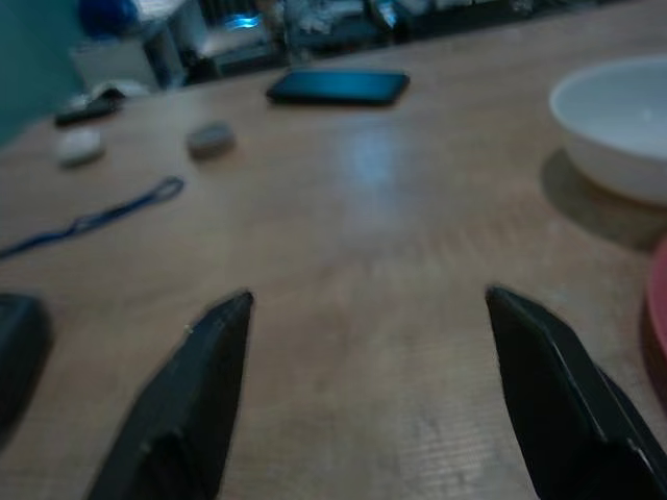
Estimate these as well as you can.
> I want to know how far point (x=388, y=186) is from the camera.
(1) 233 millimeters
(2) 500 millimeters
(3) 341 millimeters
3
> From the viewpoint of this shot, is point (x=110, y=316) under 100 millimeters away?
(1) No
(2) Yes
1
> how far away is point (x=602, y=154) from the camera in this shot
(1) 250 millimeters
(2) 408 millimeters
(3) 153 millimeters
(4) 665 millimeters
1
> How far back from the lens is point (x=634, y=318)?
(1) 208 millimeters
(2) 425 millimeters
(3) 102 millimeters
1
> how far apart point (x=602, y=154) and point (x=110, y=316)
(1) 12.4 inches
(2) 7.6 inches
1
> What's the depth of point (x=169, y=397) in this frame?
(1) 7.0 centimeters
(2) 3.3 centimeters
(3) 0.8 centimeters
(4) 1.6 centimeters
1
